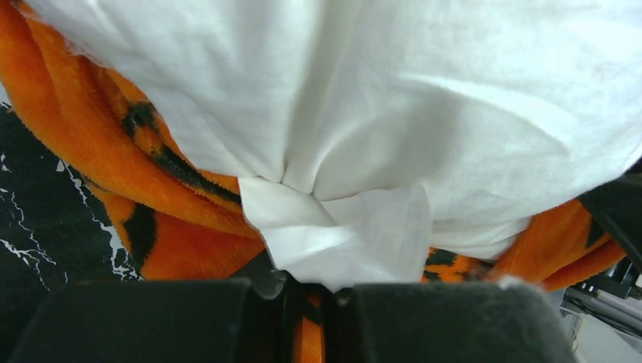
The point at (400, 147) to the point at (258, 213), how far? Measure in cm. 4.7 cm
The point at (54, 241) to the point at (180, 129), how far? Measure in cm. 18.6 cm
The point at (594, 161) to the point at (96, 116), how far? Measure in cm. 15.8 cm
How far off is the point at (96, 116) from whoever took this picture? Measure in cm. 10.5 cm
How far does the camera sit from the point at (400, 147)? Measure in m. 0.096 m
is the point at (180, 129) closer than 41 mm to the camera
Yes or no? no
